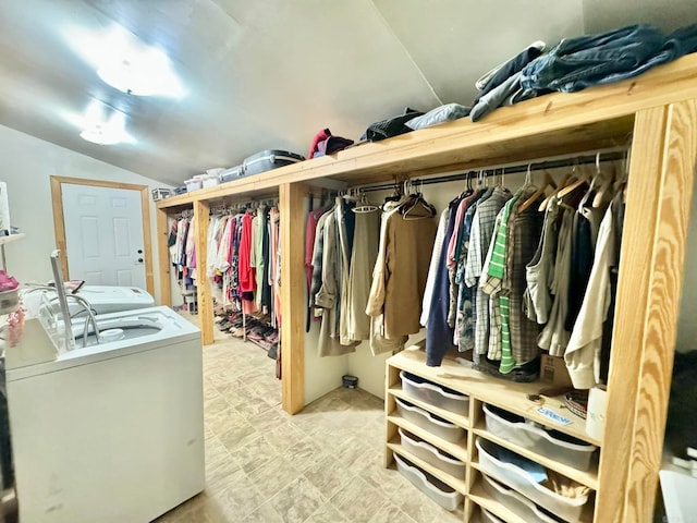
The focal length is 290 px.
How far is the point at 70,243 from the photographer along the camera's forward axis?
359 centimetres

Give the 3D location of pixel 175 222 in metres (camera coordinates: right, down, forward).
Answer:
(-2.47, -0.55, 4.12)

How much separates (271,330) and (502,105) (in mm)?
3062

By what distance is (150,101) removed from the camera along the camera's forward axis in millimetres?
2031

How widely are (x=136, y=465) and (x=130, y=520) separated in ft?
0.78

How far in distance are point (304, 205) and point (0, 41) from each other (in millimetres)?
1927

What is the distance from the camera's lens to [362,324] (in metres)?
1.81

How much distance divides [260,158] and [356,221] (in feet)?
2.87

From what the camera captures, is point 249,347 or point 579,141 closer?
point 579,141

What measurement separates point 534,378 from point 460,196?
87 centimetres

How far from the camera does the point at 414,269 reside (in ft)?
5.05

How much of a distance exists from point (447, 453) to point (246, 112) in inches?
90.0

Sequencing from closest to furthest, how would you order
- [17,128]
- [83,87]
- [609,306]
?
[609,306], [83,87], [17,128]

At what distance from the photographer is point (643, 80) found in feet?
2.43

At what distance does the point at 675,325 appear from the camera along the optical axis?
0.74 meters

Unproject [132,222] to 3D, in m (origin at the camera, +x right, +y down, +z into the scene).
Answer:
(-3.04, -0.54, 4.05)

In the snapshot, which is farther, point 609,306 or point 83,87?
point 83,87

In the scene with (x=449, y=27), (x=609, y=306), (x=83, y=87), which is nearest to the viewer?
(x=609, y=306)

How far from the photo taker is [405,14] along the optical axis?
1067 mm

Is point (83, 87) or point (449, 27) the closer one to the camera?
point (449, 27)

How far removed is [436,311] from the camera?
129 cm

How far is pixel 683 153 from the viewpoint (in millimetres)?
713

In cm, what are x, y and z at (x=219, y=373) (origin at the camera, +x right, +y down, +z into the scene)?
(-119, 103, 265)
